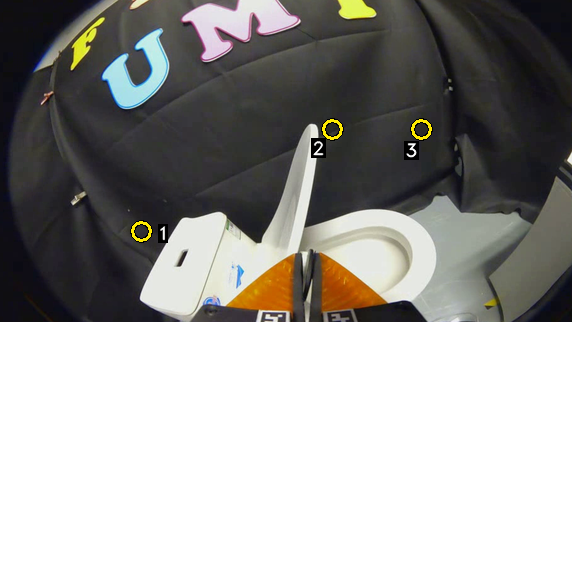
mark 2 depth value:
732 mm.
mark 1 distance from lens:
818 mm.
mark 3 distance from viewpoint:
756 mm.
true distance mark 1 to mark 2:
1090 mm.
